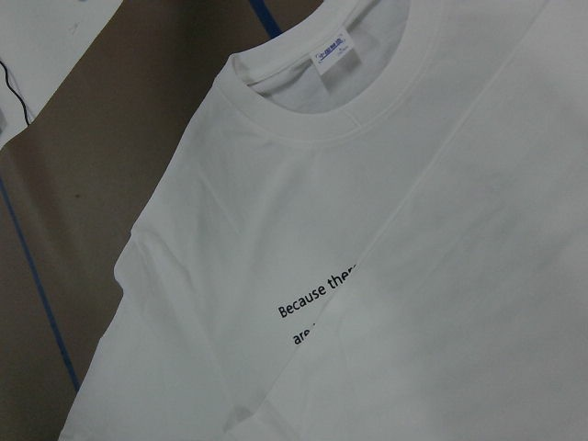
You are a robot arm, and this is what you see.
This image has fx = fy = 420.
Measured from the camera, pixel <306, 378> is 325 mm away.
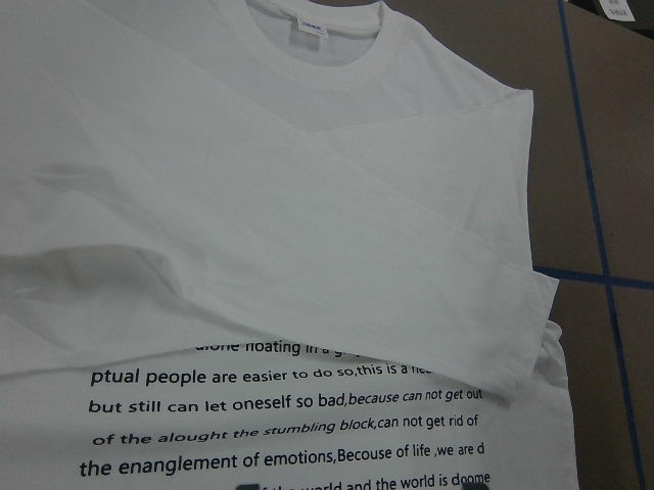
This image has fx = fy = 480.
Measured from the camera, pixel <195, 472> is 313 mm away.
